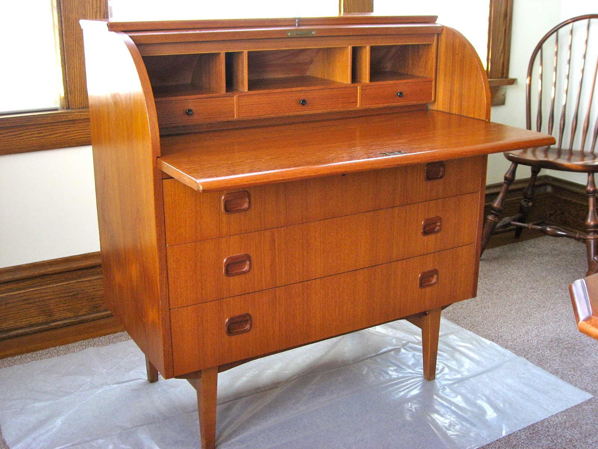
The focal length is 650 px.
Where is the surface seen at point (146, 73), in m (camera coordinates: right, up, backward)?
(-0.35, 0.34, -1.47)

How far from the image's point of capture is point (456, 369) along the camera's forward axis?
2227 mm

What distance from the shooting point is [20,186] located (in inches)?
88.8

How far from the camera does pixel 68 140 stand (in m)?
2.29

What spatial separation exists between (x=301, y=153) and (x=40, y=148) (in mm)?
1132

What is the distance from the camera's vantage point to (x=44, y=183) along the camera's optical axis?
2293 mm

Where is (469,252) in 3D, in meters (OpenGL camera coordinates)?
(0.54, -0.09, -2.03)

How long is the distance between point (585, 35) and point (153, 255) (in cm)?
247

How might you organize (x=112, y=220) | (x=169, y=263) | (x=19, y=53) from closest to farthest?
1. (x=169, y=263)
2. (x=112, y=220)
3. (x=19, y=53)

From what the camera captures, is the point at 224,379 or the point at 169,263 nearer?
the point at 169,263

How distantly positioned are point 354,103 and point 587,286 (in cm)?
109

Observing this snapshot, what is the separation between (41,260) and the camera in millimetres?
2350

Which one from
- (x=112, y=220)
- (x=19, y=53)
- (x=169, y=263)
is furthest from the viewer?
(x=19, y=53)

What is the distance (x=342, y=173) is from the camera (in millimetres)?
1541

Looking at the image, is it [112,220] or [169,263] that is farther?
[112,220]

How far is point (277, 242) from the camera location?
168 centimetres

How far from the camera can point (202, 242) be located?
1.58m

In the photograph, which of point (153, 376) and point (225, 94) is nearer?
point (225, 94)

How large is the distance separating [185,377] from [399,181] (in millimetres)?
793

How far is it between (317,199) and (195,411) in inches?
31.2

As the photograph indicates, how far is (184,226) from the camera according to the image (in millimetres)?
1552

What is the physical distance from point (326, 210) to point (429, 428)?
735 millimetres

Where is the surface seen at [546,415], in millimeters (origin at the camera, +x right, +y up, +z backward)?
(752, -581, -1973)
